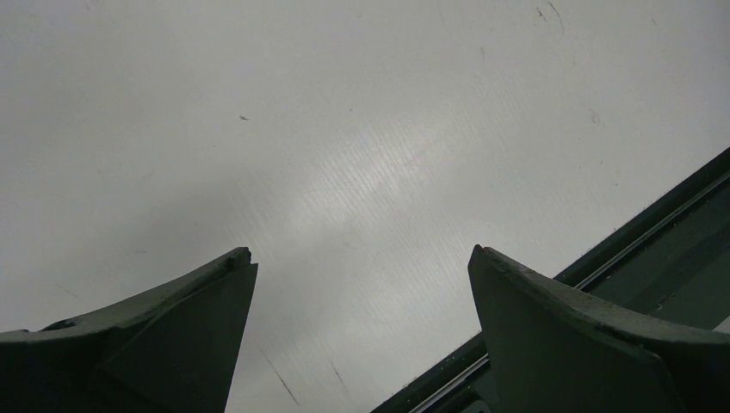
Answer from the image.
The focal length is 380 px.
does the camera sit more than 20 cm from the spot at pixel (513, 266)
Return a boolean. False
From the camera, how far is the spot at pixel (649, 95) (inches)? About 15.4 in
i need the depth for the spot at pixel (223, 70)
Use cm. About 29.7 cm
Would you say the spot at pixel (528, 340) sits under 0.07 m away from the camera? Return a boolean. False
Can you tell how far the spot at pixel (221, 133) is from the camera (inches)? About 11.7 in
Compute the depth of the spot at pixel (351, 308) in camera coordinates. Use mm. About 320 mm
